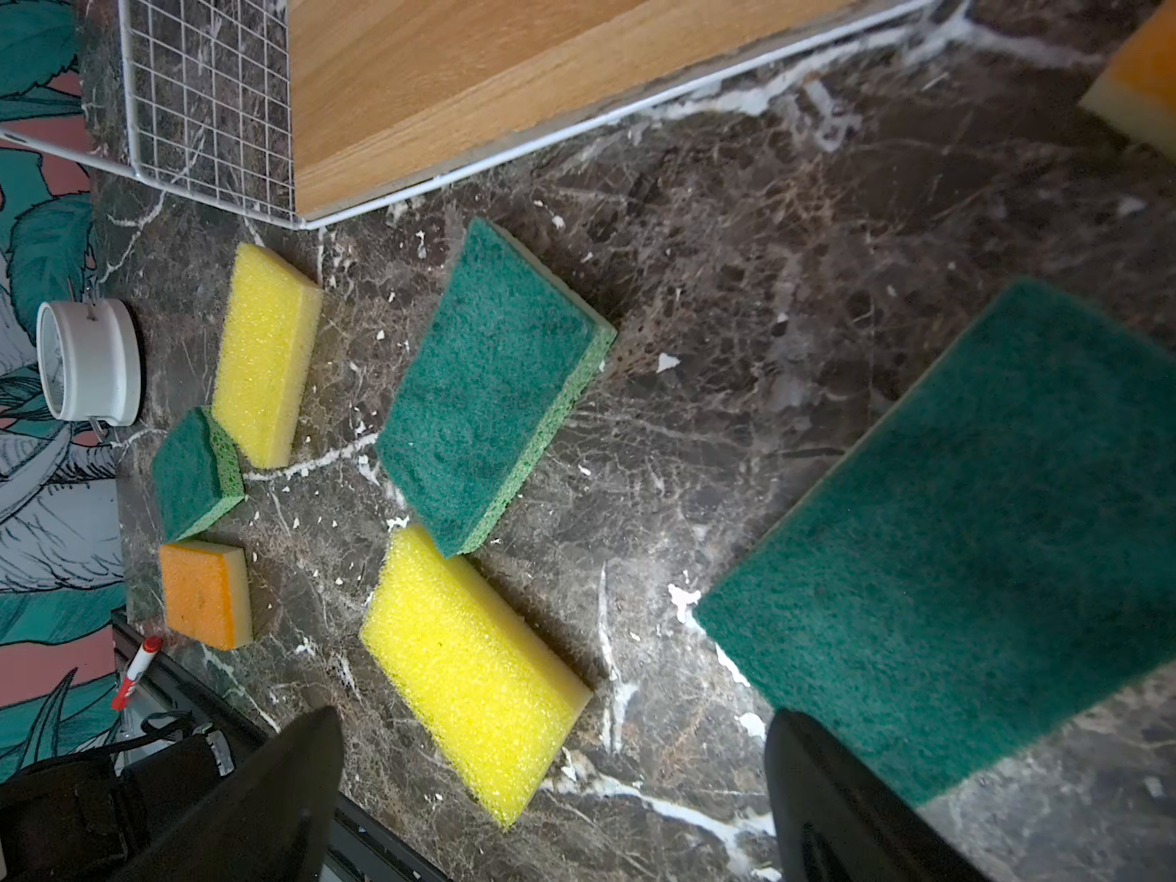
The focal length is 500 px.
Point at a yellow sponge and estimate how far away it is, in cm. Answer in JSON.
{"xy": [493, 693], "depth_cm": 20.8}
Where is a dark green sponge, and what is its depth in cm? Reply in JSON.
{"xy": [1022, 546], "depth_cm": 11.2}
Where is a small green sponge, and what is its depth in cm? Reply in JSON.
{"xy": [518, 341], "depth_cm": 18.9}
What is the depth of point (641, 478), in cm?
18.6
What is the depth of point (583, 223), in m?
0.19
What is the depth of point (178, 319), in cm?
41.7
